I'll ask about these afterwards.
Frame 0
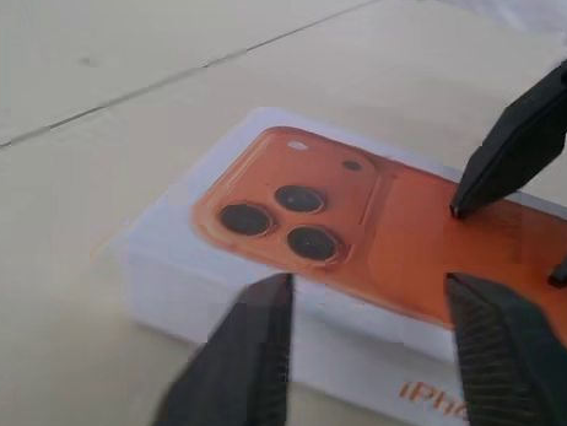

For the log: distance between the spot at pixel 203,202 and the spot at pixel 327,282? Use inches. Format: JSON {"estimate_in": 1.7}
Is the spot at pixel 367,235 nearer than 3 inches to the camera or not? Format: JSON {"estimate": false}
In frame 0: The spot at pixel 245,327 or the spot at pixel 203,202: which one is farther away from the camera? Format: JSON {"estimate": "spot at pixel 203,202"}
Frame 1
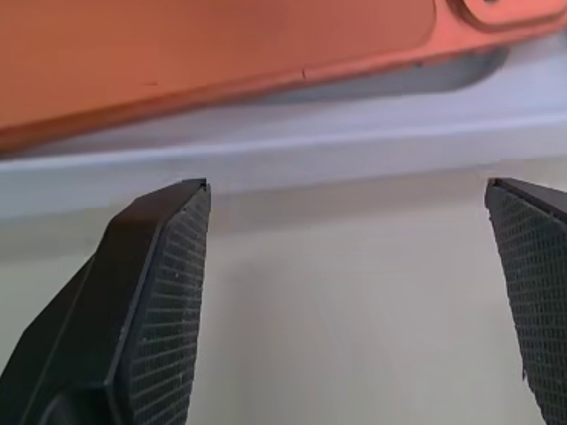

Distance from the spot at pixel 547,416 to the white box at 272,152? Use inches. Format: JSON {"estimate_in": 2.8}
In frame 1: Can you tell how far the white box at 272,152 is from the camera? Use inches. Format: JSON {"estimate_in": 5.0}
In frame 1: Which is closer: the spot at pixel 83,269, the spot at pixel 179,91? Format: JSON {"estimate": "spot at pixel 83,269"}
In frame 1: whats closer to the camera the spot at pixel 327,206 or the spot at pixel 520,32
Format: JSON {"estimate": "spot at pixel 327,206"}
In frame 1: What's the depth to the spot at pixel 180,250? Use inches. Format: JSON {"estimate_in": 3.1}
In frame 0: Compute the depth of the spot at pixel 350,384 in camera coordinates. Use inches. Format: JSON {"estimate_in": 4.9}
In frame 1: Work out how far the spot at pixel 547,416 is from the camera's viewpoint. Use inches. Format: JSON {"estimate_in": 3.2}
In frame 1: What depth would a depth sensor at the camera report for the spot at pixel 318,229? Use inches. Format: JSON {"estimate_in": 5.4}
